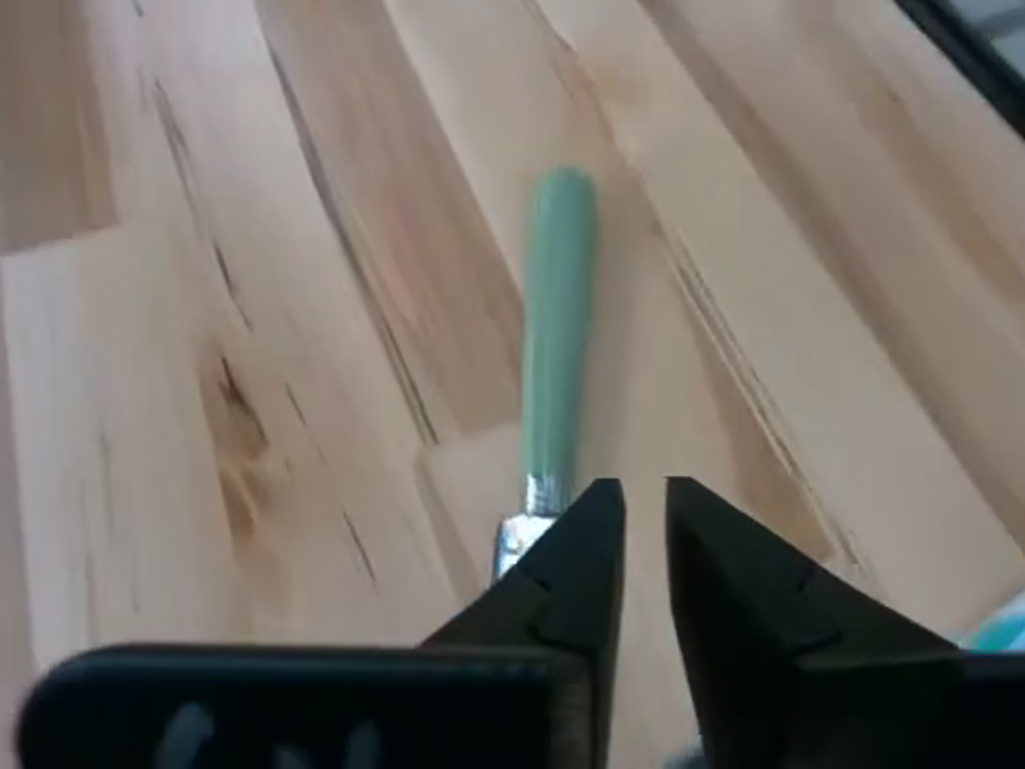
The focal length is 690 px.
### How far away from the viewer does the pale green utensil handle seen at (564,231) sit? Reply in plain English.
Relative to the camera, the pale green utensil handle seen at (564,231) sits at a depth of 18.0 centimeters.

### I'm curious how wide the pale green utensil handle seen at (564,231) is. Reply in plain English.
A grasp on the pale green utensil handle seen at (564,231) requires a jaw opening of about 1.4 centimeters.

